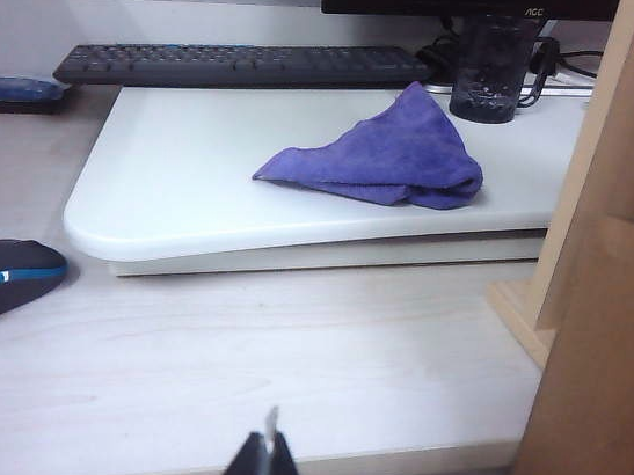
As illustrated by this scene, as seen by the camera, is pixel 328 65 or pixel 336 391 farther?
pixel 328 65

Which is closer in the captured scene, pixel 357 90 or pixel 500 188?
pixel 500 188

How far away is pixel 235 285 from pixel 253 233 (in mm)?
54

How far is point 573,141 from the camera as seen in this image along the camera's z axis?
0.535 metres

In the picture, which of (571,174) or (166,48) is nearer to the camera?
(571,174)

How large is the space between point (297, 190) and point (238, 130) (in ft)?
0.461

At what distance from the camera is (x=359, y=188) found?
15.41 inches

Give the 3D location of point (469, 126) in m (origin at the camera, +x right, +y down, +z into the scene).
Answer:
(0.161, -0.117, 0.556)

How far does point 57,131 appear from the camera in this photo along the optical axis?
0.625 m

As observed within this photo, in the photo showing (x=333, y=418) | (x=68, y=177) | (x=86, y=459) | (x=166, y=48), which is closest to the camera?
(x=86, y=459)

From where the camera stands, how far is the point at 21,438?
0.274 meters

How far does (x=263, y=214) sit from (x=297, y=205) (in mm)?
28

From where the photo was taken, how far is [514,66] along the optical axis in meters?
0.547

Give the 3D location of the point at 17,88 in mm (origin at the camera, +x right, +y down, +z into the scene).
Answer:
(-379, -189, 674)

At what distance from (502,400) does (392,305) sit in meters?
0.101

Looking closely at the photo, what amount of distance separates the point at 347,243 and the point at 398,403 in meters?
0.129

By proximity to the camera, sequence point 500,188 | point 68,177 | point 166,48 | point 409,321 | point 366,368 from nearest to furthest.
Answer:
point 366,368
point 409,321
point 500,188
point 68,177
point 166,48

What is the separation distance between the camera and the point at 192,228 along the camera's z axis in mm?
354

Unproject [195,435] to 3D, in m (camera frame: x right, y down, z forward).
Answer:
(-0.065, 0.106, 0.283)

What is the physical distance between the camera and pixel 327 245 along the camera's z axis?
1.286 feet

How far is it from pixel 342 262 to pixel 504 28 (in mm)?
311

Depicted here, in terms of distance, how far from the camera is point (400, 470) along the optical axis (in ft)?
0.940

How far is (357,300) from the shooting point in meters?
0.388
